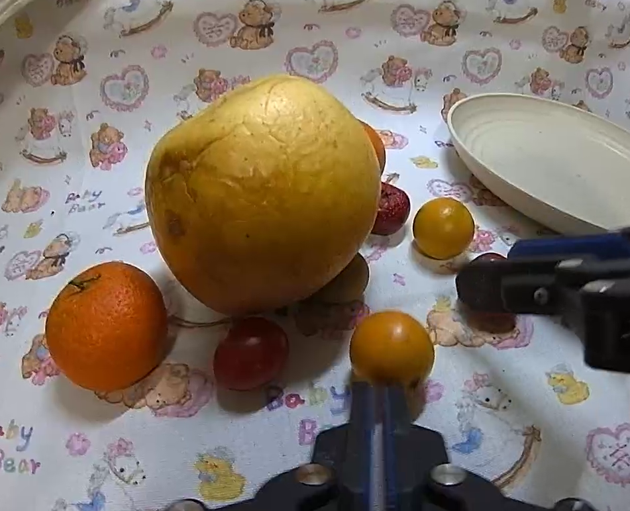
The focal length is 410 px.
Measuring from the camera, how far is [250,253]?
0.118 m

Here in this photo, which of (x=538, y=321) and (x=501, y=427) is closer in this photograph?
(x=501, y=427)

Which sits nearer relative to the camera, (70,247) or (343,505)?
(343,505)

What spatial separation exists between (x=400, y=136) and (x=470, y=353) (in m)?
0.182

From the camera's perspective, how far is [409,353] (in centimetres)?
12.1

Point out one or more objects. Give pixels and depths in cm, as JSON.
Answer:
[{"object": "small orange fruit", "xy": [391, 347], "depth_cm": 12.1}, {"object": "red cherry tomato", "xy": [250, 353], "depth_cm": 13.1}, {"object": "cream plate", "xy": [572, 172], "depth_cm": 23.7}, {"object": "big yellow pomelo", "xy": [263, 192], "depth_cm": 11.2}]

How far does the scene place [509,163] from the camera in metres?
0.244

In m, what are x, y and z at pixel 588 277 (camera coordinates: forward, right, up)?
(0.082, 0.066, -0.004)

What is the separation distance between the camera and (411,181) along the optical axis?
23.4 cm

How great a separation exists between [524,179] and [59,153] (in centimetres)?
32.2

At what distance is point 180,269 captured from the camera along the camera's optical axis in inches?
5.03

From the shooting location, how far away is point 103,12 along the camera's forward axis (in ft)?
0.663

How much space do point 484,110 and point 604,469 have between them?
0.857 feet

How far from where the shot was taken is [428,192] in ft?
0.737

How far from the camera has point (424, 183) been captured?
232mm

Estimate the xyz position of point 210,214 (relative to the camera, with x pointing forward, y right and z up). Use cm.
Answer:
(11.4, -3.0, 1.2)

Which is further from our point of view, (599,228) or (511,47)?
(511,47)

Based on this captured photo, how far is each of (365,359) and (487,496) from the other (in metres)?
0.064
